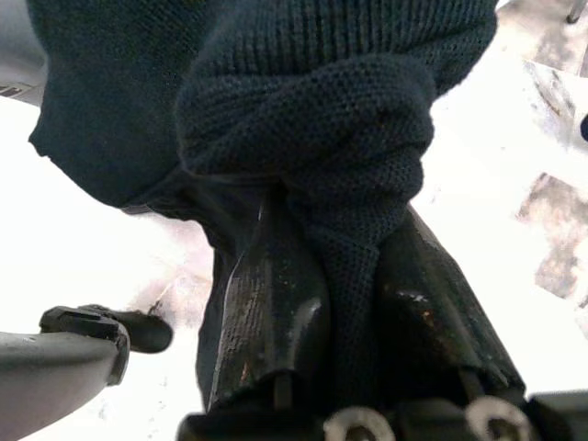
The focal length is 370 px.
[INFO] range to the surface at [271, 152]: 5.9 cm.
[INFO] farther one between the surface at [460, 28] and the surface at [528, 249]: The surface at [528, 249].
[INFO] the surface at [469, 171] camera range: 87.4 cm.
